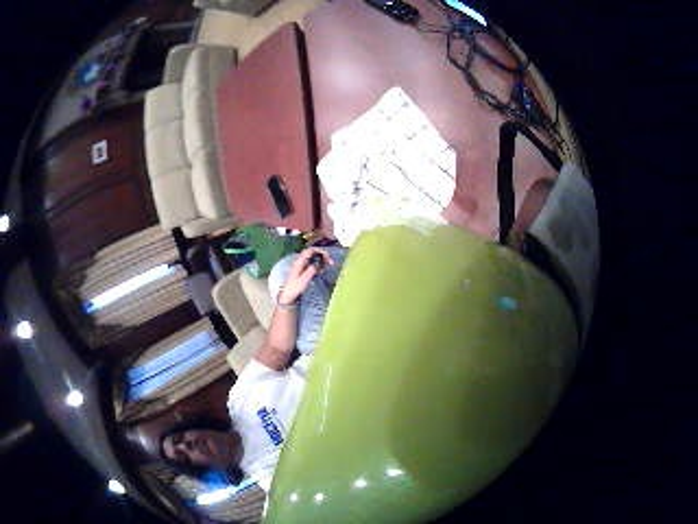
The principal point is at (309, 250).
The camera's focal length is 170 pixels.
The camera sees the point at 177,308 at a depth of 2.864 meters.
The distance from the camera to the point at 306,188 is 0.483 meters.
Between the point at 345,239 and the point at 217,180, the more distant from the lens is the point at 217,180.
